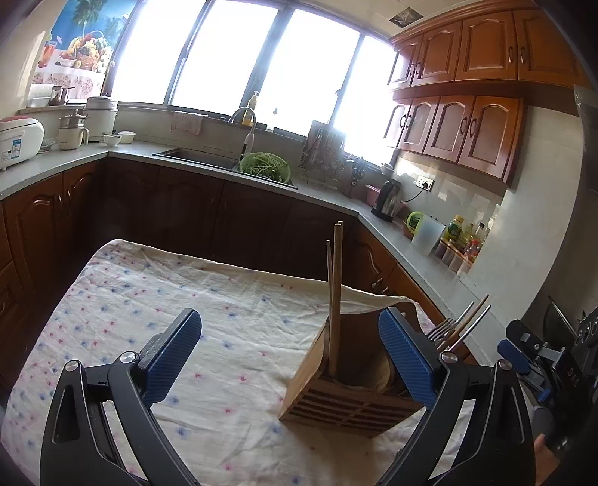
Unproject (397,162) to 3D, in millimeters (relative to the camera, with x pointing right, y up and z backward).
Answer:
(990, 739, -1809)

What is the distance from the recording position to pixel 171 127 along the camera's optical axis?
4.454 ft

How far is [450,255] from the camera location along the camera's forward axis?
0.90m

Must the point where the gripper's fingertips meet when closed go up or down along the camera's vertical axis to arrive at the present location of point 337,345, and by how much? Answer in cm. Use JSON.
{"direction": "down", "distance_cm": 5.8}

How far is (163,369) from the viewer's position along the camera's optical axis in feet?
0.23

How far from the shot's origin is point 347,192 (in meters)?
1.54

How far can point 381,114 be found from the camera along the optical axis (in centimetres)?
160.6

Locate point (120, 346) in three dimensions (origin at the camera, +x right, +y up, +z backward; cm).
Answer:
(-22.7, -13.7, -22.9)

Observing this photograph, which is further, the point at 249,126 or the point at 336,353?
the point at 249,126

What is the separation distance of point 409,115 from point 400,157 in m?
0.57

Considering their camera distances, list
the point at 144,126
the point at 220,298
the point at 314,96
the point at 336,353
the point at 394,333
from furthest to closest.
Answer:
1. the point at 314,96
2. the point at 144,126
3. the point at 220,298
4. the point at 336,353
5. the point at 394,333

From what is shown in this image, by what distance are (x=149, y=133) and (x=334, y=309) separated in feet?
5.90

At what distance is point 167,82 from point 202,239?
1.39 metres

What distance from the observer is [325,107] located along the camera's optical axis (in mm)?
1597

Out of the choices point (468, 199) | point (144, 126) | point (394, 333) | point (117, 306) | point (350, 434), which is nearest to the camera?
point (394, 333)

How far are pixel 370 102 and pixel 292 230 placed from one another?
4.483 ft

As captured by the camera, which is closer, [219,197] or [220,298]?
[220,298]

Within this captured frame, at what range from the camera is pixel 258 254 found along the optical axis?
127.0 centimetres

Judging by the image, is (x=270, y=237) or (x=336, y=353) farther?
(x=270, y=237)

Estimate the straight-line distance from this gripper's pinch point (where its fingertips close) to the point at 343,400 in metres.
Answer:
0.15

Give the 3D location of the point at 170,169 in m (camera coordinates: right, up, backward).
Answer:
(-0.583, 0.375, -1.000)

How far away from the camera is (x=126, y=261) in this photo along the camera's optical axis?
14.61 inches

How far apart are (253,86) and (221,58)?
38.8 cm

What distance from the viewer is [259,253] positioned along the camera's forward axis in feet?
4.16

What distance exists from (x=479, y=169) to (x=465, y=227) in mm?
409

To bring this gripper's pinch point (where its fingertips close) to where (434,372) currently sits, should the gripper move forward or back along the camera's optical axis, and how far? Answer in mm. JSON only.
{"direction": "back", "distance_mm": 72}

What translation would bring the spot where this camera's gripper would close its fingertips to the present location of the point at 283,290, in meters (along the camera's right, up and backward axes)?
(-0.009, -0.055, -0.323)
